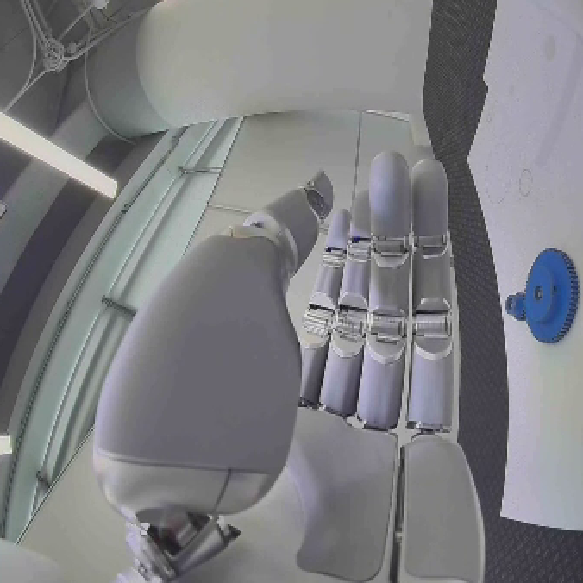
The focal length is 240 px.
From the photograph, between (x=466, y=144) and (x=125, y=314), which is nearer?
(x=466, y=144)

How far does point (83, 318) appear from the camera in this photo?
1272 mm

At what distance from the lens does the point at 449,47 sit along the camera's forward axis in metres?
0.311

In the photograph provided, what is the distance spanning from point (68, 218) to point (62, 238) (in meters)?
0.132

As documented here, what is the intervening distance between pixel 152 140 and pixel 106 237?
718 mm

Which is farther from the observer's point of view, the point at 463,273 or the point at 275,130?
the point at 275,130

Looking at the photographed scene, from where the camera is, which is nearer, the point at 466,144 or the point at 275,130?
the point at 466,144

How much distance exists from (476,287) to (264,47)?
1.124m

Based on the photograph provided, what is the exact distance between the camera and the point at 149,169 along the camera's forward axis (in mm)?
1501

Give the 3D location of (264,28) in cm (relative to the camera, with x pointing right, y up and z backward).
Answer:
(-10.2, 92.5, -77.3)

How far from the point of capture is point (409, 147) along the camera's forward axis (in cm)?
137.2

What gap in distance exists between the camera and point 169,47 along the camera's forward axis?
883 mm

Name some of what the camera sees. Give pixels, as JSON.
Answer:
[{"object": "board", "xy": [564, 112]}, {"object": "blue gear", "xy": [551, 292]}]

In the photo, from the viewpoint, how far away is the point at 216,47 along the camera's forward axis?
870 millimetres

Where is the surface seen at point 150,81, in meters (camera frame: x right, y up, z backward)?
(-0.858, 1.031, -1.053)

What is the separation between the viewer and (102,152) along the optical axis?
1389mm

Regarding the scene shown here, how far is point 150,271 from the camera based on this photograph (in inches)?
59.23

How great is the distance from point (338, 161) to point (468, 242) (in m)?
1.244
